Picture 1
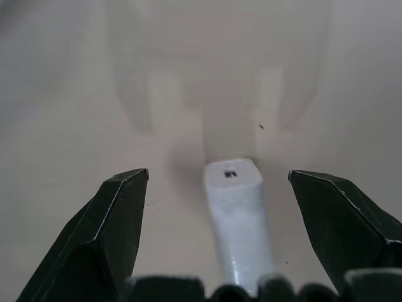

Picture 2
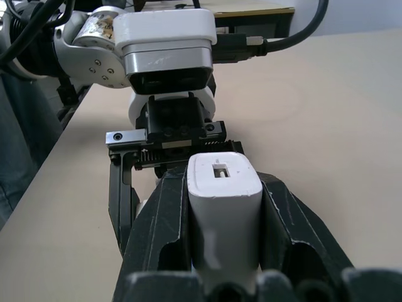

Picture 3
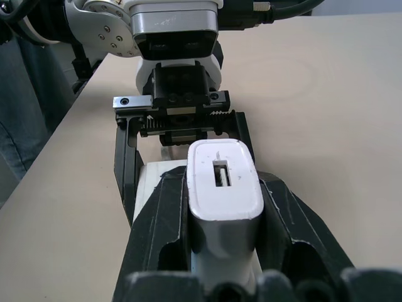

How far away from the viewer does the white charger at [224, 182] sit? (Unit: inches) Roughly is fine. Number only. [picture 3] 3
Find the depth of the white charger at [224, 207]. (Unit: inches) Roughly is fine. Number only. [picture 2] 3
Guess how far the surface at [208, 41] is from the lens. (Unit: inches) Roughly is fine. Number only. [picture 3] 5
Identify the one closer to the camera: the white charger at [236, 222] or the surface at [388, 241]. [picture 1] surface at [388, 241]
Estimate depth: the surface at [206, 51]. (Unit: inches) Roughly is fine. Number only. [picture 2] 4
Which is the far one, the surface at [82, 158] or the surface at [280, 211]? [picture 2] surface at [82, 158]
